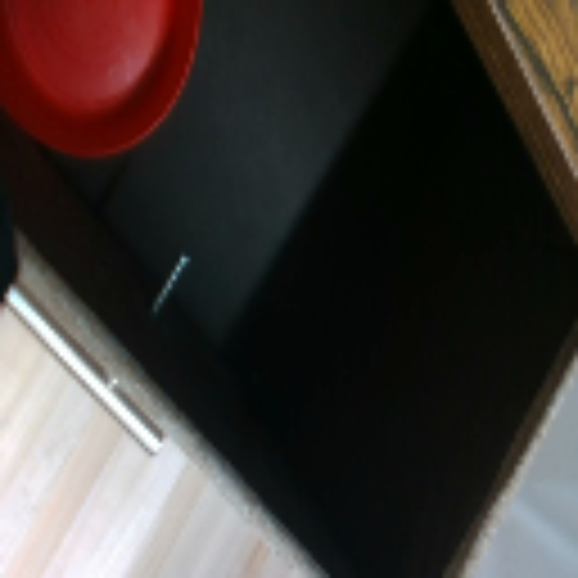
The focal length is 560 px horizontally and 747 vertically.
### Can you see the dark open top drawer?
yes

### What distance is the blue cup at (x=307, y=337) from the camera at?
I don't see any blue cup in this image.

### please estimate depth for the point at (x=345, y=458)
28.5 centimetres

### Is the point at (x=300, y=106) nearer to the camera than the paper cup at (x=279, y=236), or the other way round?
No paper cup in view, so I can't say.

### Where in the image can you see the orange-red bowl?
(x=92, y=65)

